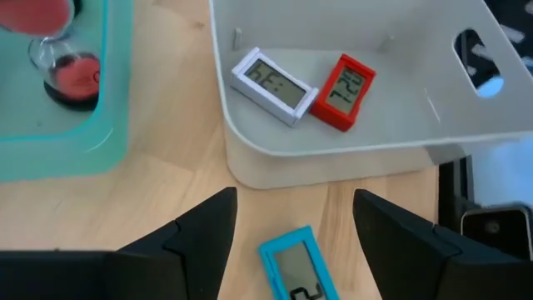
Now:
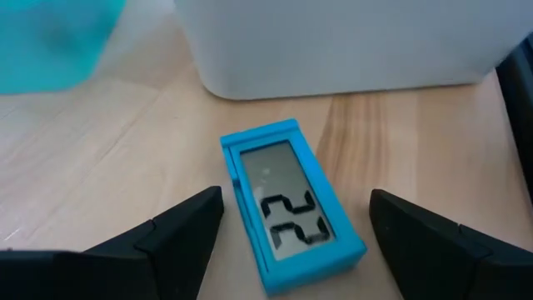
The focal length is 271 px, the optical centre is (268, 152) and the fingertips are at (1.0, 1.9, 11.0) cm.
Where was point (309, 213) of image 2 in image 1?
[319, 299]
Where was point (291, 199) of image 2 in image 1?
[308, 290]
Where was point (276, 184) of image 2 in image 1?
[298, 278]
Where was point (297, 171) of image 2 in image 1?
[310, 267]
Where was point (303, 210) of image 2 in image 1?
[315, 297]
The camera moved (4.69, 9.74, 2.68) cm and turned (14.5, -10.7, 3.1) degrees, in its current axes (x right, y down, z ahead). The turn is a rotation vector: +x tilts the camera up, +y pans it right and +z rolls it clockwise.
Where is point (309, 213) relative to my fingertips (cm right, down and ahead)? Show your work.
In image 1: (319, 299)
Lens distortion: small
With the camera's turn undone = (319, 299) rotated by (-14.5, 10.7, -3.1) degrees = (404, 414)
Parallax in y = 414 - 213 = 201 px
Pixels from centre = 414 - 152 = 262 px
Depth = (focal length × move down - pixels from centre × move ahead) / parallax = (271 × 9.74 - 262 × 2.68) / 201 = (2639.54 - 702.16) / 201 = 1937.38 / 201 = 9.6 cm
Right of the camera = (x - centre x) × depth / focal length = (309 - 268) × 9.6 / 271 = 1.5 cm
Down from the camera = (y - centre y) × depth / focal length = (213 - 152) × 9.6 / 271 = 2.2 cm
Offset = (right, down, depth) - fingertips = (1.5, 2.2, 9.6) - (1.0, 1.9, 11.0) = (0.5, 0.3, -1.4) cm
Is that point where the fingertips would close? yes
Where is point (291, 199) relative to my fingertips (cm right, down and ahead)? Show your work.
In image 1: (308, 290)
Lens distortion: small
With the camera's turn undone = (308, 290) rotated by (-14.5, 10.7, -3.1) degrees = (387, 399)
Parallax in y = 399 - 199 = 200 px
Pixels from centre = 399 - 152 = 247 px
Depth = (focal length × move down - pixels from centre × move ahead) / parallax = (271 × 9.74 - 247 × 2.68) / 200 = (2639.54 - 661.96) / 200 = 1977.58 / 200 = 9.9 cm
Right of the camera = (x - centre x) × depth / focal length = (291 - 268) × 9.9 / 271 = 0.8 cm
Down from the camera = (y - centre y) × depth / focal length = (199 - 152) × 9.9 / 271 = 1.7 cm
Offset = (right, down, depth) - fingertips = (0.8, 1.7, 9.9) - (1.0, 1.9, 11.0) = (-0.2, -0.2, -1.1) cm
Is that point where the fingertips would close? yes
